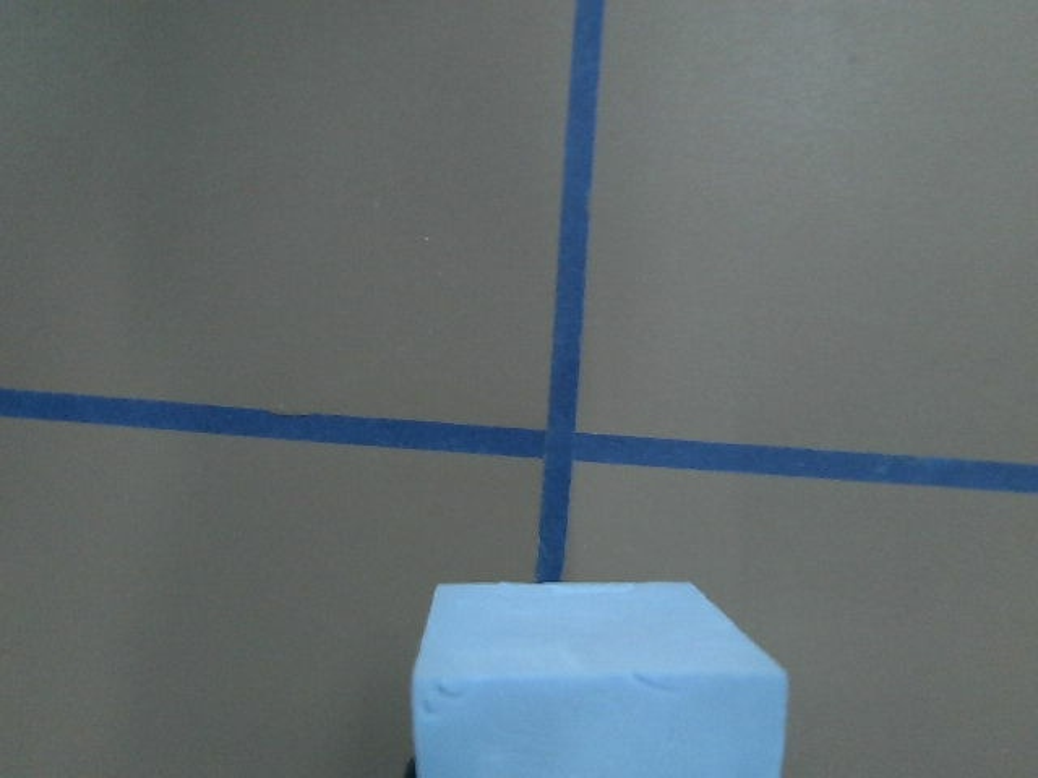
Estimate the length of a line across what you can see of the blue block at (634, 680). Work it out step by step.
Physical span ≈ 6.1 cm
Edge pixels: (412, 680), (785, 680)
Apparent span = 785 - 412 = 373 px
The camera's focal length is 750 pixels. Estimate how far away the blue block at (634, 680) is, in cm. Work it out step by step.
Depth = focal length * physical span / apparent span = 750 * 6.1 / 373 = 12.3 cm
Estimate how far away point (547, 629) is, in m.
0.139
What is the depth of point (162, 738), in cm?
25.8
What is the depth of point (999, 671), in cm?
24.8
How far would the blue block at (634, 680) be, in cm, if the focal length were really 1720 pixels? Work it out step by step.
Depth = focal length * physical span / apparent span = 1720 * 6.1 / 373 = 28.1 cm
